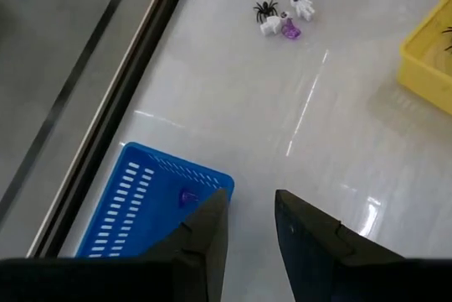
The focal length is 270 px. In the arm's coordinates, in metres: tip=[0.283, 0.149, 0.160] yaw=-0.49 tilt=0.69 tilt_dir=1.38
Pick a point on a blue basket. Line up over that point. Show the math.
Blue basket: at (125, 209)
Where the gripper would land: (279, 223)
Error right in the image ≈ -0.149 m
Error up in the image ≈ 0.014 m
Image right, in the arm's axes = (cos(yaw), sin(yaw)) = (cos(-0.49), sin(-0.49)) = (0.882, -0.471)
Image up, in the arm's axes = (-sin(yaw), cos(yaw)) = (0.471, 0.882)
Move = error right · image right + error up · image up = -0.149 · (0.882, -0.471) + 0.014 · (0.471, 0.882) = (-0.125, 0.083) m
Target = tip + move = (0.283, 0.149) + (-0.125, 0.083) = (0.158, 0.232) m
Distance to move = √((-0.125)² + 0.083²) = 0.150 m
Lined up before moving (within 0.02 m)? 0.150 ≥ 0.02, so no
